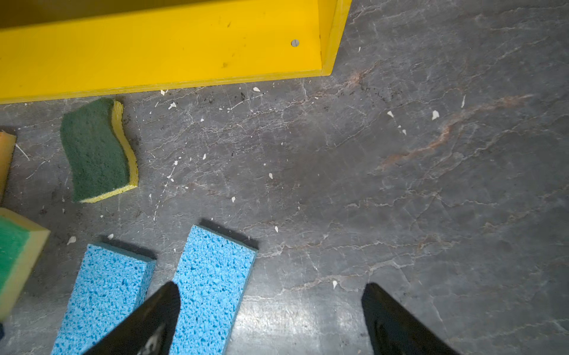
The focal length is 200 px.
I need to center on the yellow block at (198, 43). Shift left or right? Answer: Left!
How much farther forward along the gripper's pointing direction is the yellow block at (198, 43) than the fingertips (inches)? Roughly is fine. Answer: Close to 9 inches.
How much up-down offset separates the yellow block at (198, 43) from the TCP's approach line in the tool frame (inches)? Roughly is fine. Answer: About 5 inches up.
